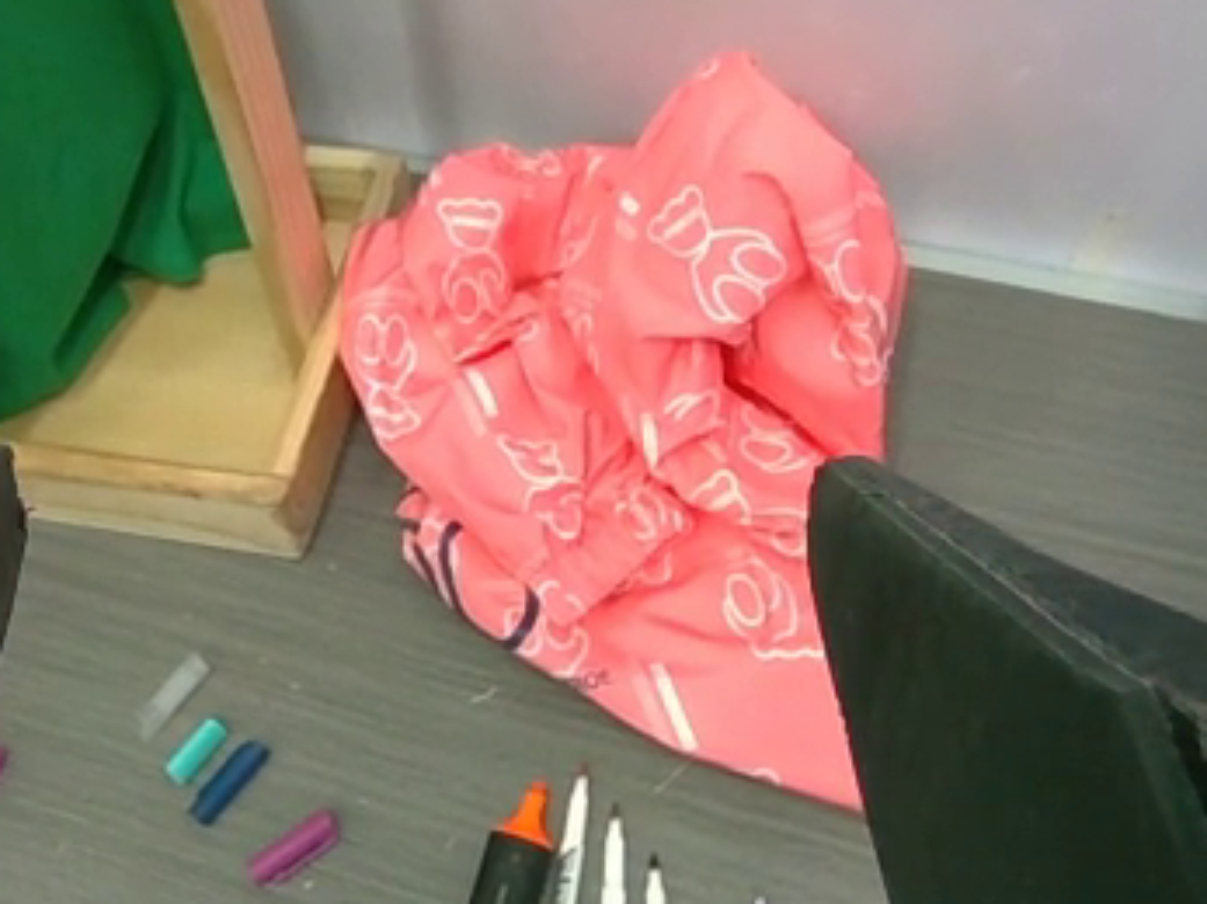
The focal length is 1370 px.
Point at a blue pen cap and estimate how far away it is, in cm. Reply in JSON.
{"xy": [245, 763], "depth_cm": 60.9}
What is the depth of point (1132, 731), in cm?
8.1
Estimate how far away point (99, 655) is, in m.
0.660
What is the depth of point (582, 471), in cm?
63.0
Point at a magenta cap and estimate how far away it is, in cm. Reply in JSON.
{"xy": [314, 839], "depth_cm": 58.6}
